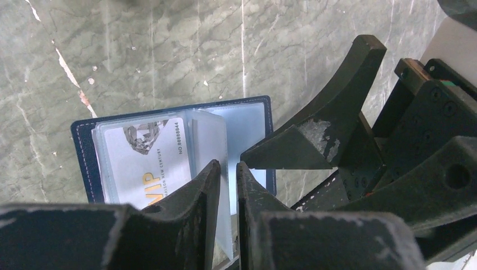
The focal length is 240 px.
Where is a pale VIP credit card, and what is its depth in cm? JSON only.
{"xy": [146, 146], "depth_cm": 17.2}
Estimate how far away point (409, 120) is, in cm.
11.8
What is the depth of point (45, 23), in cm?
14.3
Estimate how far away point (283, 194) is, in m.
0.264
